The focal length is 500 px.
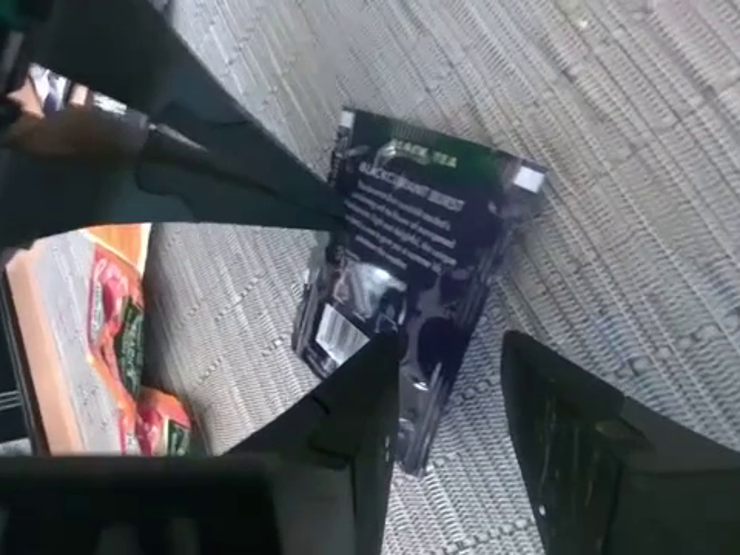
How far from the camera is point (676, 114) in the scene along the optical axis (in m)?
0.084

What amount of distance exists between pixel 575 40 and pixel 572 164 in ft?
0.080

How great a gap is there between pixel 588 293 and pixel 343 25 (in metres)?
0.098

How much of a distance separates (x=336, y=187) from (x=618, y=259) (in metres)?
0.076

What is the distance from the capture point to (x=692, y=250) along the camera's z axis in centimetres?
8.4

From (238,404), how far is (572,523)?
5.44 inches

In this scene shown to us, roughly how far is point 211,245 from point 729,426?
0.167 metres

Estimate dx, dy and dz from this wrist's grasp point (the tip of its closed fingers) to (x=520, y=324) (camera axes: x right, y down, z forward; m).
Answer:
(0.014, -0.008, 0.000)

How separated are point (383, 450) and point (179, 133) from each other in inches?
3.22

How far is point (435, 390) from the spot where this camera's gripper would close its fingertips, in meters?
0.014

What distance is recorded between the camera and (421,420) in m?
0.121

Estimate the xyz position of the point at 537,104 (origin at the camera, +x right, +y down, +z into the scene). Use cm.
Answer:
(3.5, -3.7, 10.2)

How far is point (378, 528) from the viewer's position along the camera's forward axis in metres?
0.077

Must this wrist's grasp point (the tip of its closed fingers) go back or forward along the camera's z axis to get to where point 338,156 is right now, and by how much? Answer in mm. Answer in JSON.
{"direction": "forward", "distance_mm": 29}

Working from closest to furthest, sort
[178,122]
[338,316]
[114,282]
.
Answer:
[178,122] < [338,316] < [114,282]

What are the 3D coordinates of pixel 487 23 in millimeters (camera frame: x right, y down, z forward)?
(26, -56, 108)

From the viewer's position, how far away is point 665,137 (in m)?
0.086

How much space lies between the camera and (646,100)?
8.7cm

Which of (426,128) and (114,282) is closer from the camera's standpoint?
(426,128)

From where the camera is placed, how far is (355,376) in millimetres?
80

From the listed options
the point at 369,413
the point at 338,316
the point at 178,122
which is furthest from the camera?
the point at 338,316

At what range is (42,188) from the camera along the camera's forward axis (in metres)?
0.103

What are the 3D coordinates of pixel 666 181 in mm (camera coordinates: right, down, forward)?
(54, -18, 86)

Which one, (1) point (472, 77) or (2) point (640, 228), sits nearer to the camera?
(2) point (640, 228)

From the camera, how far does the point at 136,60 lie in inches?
3.96

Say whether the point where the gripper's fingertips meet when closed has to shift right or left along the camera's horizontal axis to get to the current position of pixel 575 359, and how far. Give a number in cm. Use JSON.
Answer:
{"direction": "right", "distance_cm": 2.4}
